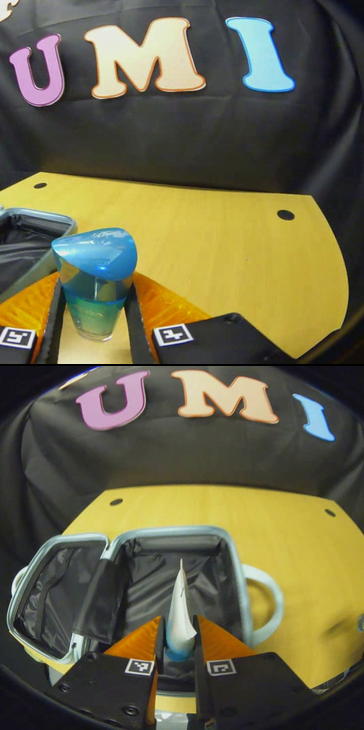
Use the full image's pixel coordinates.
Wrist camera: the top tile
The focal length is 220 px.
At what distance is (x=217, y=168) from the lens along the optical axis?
29.03 inches

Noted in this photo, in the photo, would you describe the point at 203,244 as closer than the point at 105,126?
Yes

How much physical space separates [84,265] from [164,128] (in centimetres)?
64.8

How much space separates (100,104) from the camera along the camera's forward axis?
2.160ft

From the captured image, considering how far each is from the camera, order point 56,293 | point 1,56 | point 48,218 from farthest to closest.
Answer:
point 1,56 > point 48,218 > point 56,293

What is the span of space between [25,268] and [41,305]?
37.8cm

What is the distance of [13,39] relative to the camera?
0.53 meters

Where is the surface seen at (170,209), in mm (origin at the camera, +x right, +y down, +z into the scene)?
(-31, 89, 624)

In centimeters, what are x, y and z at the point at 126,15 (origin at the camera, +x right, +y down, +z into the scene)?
(-10.8, -64.4, 53.3)

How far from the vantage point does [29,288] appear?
9.0 cm

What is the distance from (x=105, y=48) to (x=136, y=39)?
111 millimetres

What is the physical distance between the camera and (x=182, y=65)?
601 millimetres

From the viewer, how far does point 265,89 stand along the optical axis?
1.998 feet

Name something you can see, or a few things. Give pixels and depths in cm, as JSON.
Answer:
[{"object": "bottle", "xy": [93, 280], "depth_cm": 8.9}, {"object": "bench", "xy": [236, 253], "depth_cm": 46.6}, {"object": "open suitcase", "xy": [39, 219], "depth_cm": 42.5}]

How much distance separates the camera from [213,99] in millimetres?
639

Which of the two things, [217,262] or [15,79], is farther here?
[15,79]

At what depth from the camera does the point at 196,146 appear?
2.325 ft

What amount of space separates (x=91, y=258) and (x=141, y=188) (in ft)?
2.13
